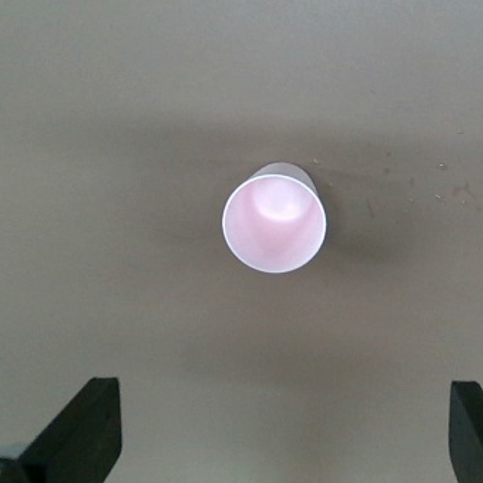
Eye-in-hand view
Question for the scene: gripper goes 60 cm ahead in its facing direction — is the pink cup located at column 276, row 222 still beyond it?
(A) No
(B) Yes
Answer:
A
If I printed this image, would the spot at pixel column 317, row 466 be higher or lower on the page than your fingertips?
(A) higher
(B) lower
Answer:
B
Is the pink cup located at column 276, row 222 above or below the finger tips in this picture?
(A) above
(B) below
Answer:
A
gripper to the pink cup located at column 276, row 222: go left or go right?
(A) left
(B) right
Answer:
A
